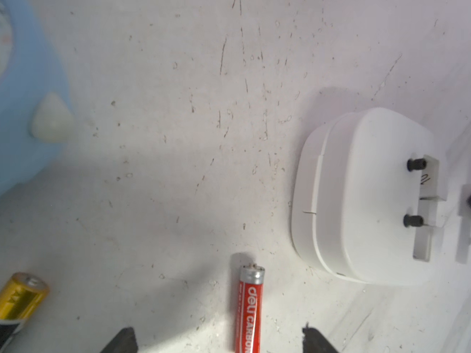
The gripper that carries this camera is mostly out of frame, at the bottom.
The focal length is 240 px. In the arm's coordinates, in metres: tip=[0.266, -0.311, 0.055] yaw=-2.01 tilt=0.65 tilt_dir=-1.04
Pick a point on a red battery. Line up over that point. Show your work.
Red battery: pixel (247, 316)
Going straight down, the gripper lands at: (195, 311)
Error right in the image ~ 0.027 m
Error up in the image ~ -0.003 m
Image right, in the arm's axes = (cos(yaw), sin(yaw)) = (cos(-2.01), sin(-2.01)) = (-0.425, -0.905)
Image up, in the arm's axes = (-sin(yaw), cos(yaw)) = (0.905, -0.425)
Move = error right * image right + error up * image up = 0.027 * (-0.425, -0.905) + (-0.003) * (0.905, -0.425) = (-0.014, -0.023) m
Goal = tip + move = (0.266, -0.311) + (-0.014, -0.023) = (0.252, -0.334) m
Length of the move = sqrt((-0.014)**2 + (-0.023)**2) = 0.027 m
Already lined up (within 0.02 m)? 0.027 >= 0.02, so no
